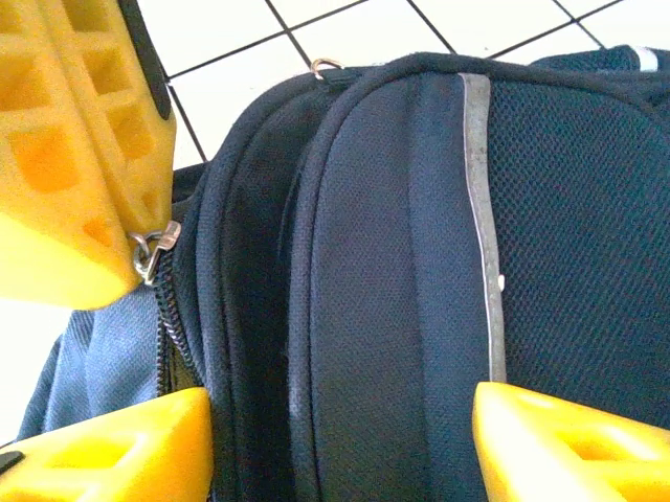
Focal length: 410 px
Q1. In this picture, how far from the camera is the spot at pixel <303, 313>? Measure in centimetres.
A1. About 9.2 cm

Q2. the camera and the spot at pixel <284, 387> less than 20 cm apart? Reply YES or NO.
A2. YES

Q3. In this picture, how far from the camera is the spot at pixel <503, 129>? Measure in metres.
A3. About 0.113 m

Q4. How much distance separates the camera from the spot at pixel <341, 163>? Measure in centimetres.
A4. About 10.0 cm

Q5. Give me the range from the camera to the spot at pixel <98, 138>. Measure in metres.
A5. About 0.076 m

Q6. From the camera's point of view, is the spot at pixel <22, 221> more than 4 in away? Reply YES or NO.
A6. NO

